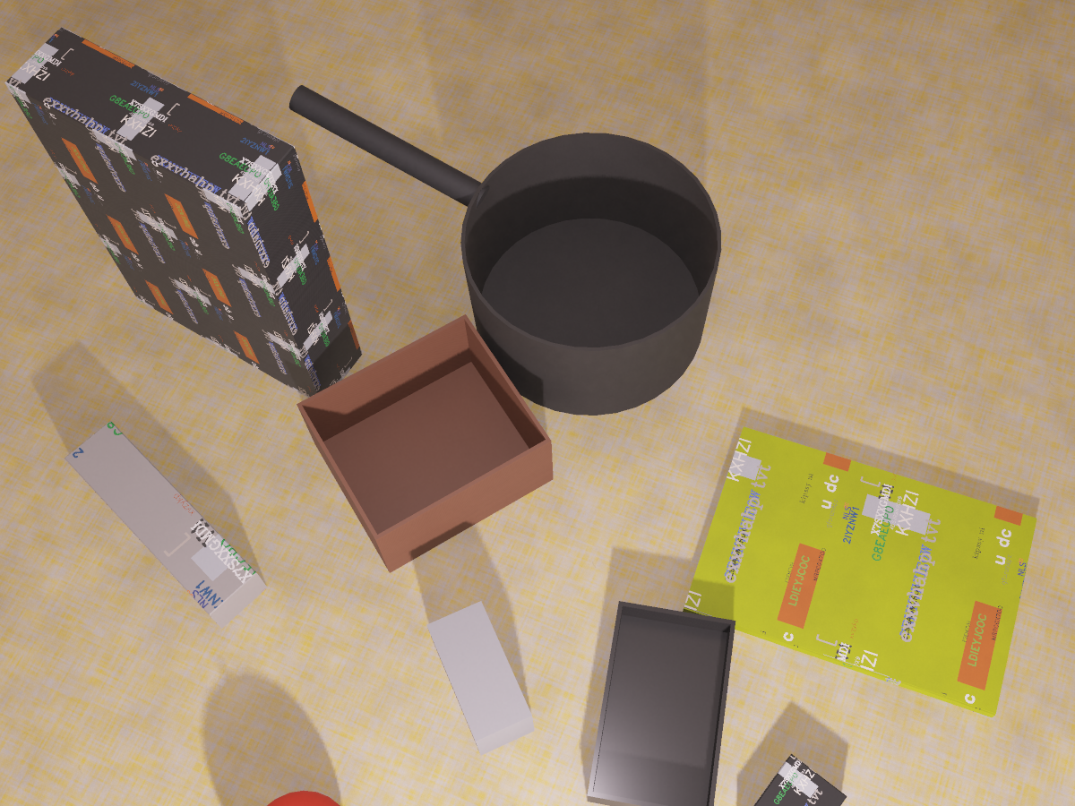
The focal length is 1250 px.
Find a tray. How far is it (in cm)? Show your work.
Pixel: (662, 708)
Edge pixels: (603, 701), (723, 721)
Apparent span = sqrt((723 - 603)**2 + (721 - 701)**2) = 122 px
Actual span ~ 8.8 cm
Depth = focal length * actual span / apparent span = 1250 * 8.8 / 122 = 90.2 cm
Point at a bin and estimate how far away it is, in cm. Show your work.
Pixel: (428, 441)
Edge pixels: (384, 357), (478, 521)
Apparent span = sqrt((478 - 384)**2 + (521 - 357)**2) = 189 px
Actual span ~ 14.6 cm
Depth = focal length * actual span / apparent span = 1250 * 14.6 / 189 = 96.6 cm
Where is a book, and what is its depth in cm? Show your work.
Pixel: (865, 570)
Edge pixels: (713, 519), (1015, 618)
Apparent span = sqrt((1015 - 713)**2 + (618 - 519)**2) = 318 px
Actual span ~ 23.2 cm
Depth = focal length * actual span / apparent span = 1250 * 23.2 / 318 = 91.2 cm
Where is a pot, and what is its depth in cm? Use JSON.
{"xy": [572, 259], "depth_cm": 108.3}
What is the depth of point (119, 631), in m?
0.952
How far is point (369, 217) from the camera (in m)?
1.114
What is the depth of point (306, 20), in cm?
121.9
